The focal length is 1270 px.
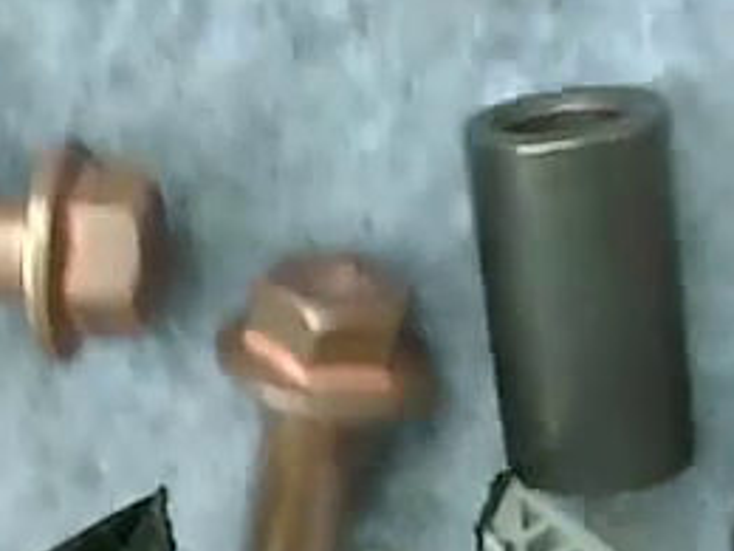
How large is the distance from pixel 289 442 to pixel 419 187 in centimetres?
2.7

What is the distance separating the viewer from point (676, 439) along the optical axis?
4.64 inches

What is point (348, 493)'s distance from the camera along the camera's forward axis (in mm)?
129

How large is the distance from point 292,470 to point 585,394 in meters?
0.029

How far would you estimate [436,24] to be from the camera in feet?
0.388

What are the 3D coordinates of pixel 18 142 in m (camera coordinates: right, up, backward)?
(-0.033, 0.013, -0.120)

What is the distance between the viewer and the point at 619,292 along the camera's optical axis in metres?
0.111

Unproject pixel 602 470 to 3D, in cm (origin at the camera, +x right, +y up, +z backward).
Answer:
(2.1, -1.8, -11.7)

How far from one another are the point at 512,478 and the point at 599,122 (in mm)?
36

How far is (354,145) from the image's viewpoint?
12.2 centimetres

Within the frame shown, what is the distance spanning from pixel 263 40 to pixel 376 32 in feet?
0.034

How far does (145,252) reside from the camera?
4.39 inches

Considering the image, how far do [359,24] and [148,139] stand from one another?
2.3cm

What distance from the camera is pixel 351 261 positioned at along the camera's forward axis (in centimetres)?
12.3

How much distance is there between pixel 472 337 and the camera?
0.129 metres

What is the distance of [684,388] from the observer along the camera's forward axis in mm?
118

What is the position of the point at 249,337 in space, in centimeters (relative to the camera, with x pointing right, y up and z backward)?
(-1.1, -0.6, -11.8)
